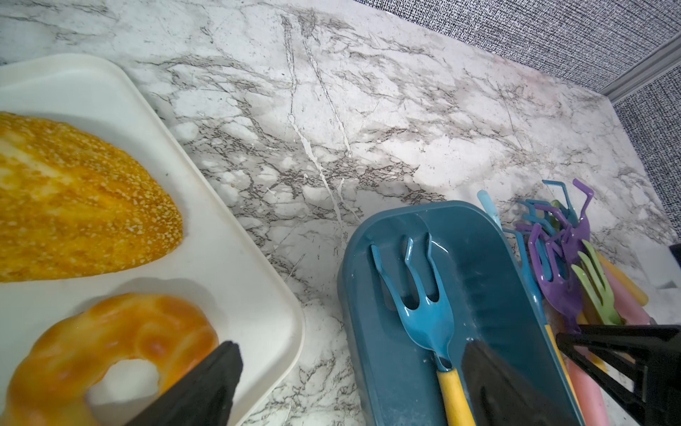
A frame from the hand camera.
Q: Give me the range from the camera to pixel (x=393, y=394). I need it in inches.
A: 7.8 in
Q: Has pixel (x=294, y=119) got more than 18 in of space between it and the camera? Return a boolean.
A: False
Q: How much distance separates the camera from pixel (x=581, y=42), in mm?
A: 476 mm
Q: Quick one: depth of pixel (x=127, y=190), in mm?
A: 154 mm
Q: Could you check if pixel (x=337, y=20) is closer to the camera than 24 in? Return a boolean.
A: True
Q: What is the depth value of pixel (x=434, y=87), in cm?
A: 36.3 cm
